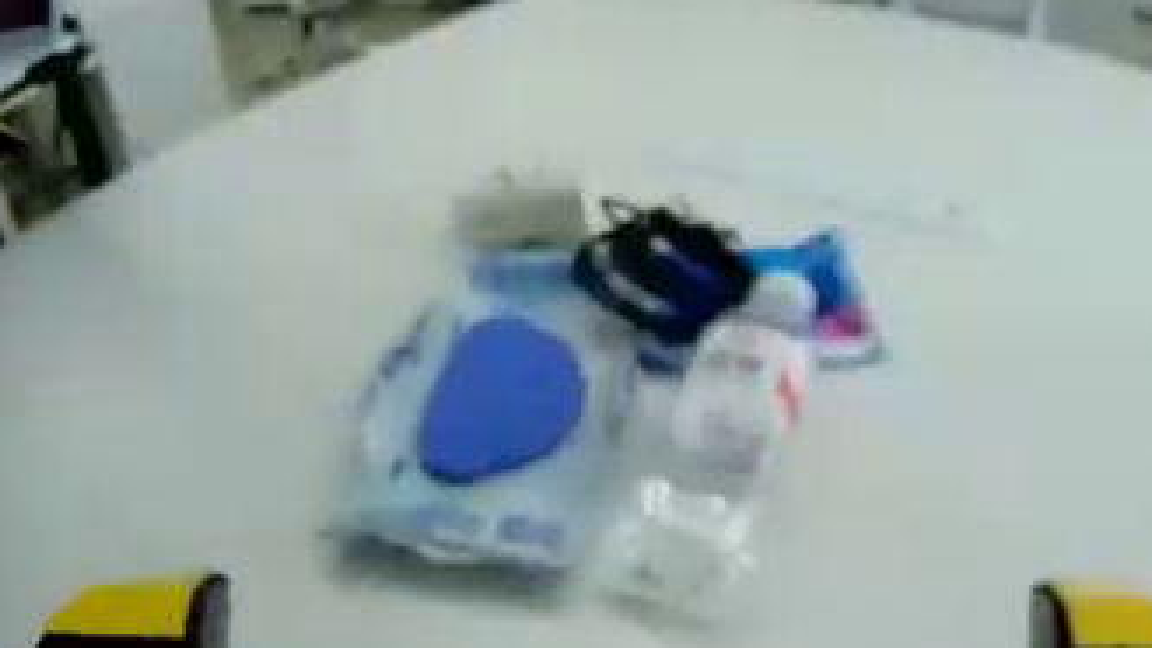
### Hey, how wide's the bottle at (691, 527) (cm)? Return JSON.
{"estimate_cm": 4.6}

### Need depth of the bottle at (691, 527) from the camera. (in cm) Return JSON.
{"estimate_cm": 27.7}

